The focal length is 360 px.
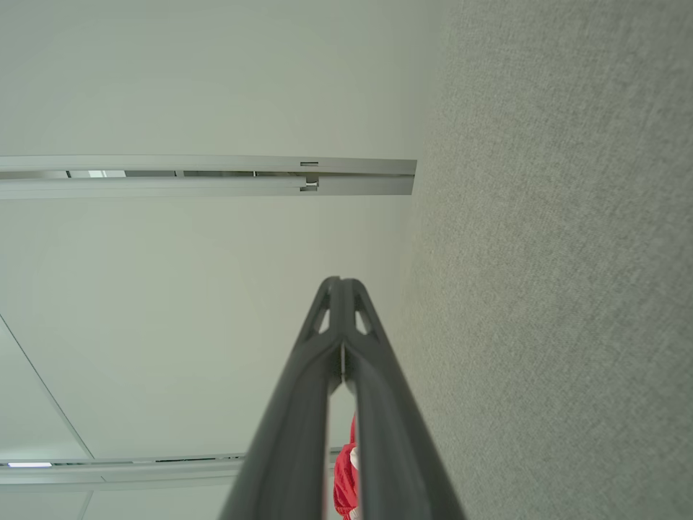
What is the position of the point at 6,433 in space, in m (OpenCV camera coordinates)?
(-0.933, 0.478, 0.896)

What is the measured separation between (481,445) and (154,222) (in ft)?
2.147

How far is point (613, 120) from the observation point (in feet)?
0.483

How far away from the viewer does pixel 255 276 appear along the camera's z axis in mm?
755

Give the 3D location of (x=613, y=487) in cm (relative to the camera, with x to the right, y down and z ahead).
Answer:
(11.2, 9.6, 15.0)

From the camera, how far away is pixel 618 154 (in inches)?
5.72

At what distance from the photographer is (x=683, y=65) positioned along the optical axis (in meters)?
0.118

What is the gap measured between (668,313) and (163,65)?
66.1 centimetres

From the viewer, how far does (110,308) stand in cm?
74.7

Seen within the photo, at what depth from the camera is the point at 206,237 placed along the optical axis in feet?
2.295

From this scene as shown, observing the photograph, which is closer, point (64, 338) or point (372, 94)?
point (372, 94)

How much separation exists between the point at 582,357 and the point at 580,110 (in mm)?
113

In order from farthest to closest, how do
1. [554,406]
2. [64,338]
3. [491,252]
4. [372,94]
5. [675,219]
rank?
[64,338], [372,94], [491,252], [554,406], [675,219]

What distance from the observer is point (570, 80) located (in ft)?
0.556

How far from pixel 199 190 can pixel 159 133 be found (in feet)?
0.376

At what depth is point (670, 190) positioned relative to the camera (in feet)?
0.411

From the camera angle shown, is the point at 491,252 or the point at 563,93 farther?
the point at 491,252

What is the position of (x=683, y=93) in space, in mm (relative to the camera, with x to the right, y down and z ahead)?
(113, -56, 119)

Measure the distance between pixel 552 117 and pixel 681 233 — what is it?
0.286 feet

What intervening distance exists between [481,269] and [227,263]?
0.591m

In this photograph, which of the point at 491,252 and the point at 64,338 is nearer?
the point at 491,252

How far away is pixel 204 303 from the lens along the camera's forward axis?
779 mm

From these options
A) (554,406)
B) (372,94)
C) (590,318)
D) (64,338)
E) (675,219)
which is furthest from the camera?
(64,338)
